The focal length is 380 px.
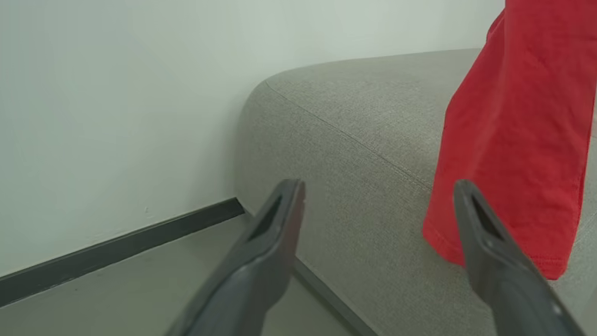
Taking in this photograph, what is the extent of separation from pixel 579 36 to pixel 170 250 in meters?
0.687

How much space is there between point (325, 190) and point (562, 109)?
0.293 metres

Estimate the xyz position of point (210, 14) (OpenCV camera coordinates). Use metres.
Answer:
(-0.123, -0.223, 0.582)

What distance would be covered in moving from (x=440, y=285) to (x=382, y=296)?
0.092m

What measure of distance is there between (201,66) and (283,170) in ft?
0.708

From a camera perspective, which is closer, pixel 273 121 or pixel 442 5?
pixel 273 121

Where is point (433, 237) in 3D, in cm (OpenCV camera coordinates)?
(13.5, 6.9, 35.3)

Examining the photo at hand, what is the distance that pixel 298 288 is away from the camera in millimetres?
650

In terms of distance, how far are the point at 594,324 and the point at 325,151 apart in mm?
622

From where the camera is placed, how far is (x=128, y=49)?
21.51 inches

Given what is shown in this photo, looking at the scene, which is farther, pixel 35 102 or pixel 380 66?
pixel 380 66

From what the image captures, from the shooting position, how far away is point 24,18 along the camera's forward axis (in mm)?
471

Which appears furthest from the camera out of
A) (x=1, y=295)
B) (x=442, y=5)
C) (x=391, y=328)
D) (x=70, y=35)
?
(x=442, y=5)

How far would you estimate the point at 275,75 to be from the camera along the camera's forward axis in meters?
0.639

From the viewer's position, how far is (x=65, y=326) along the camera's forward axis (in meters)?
0.581

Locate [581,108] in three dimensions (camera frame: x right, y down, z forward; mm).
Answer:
(213, -47, 245)

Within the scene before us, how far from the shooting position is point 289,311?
2.015 ft

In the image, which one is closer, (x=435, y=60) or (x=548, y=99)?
(x=548, y=99)

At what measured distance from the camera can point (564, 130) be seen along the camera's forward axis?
0.823 feet

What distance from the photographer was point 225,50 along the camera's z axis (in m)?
0.621

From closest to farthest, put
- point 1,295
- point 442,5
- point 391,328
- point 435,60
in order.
point 391,328
point 1,295
point 435,60
point 442,5

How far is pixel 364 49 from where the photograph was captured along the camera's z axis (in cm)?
78.7
